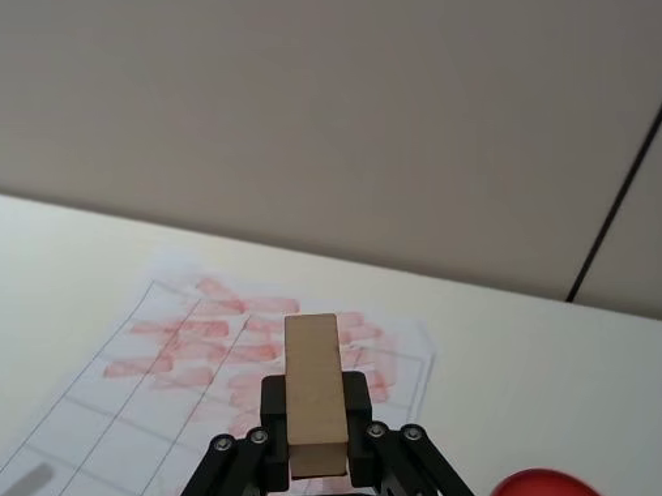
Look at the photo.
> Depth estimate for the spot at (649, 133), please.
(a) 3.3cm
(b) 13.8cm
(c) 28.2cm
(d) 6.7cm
(c) 28.2cm
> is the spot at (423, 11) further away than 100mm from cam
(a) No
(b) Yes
(b) Yes
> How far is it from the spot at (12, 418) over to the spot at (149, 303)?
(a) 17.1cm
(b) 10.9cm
(b) 10.9cm
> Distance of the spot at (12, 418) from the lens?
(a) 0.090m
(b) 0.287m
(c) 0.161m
(b) 0.287m
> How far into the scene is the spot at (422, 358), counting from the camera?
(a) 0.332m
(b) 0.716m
(a) 0.332m
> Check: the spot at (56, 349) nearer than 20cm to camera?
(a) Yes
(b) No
(b) No
